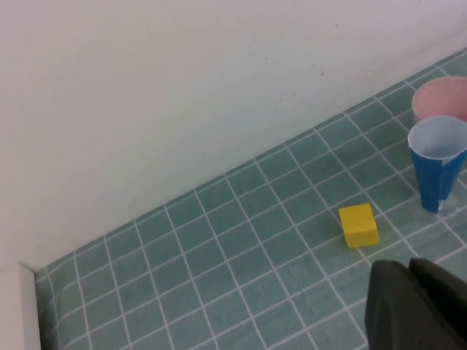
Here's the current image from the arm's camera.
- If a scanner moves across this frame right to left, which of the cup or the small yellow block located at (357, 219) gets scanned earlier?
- The cup
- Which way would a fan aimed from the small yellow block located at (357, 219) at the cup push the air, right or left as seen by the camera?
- Right
